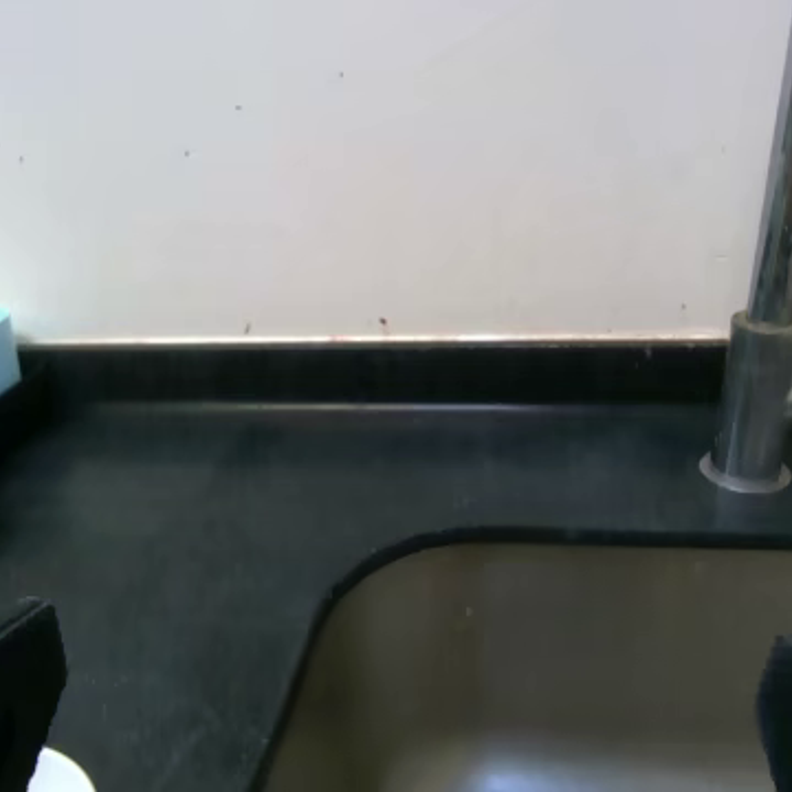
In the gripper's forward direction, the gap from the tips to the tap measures ten inches.
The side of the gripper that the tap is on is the right.
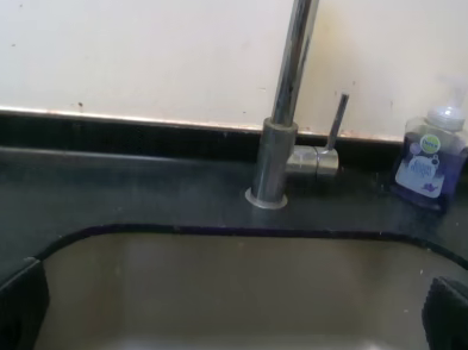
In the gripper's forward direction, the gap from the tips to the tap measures eleven inches.
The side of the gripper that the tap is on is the right.
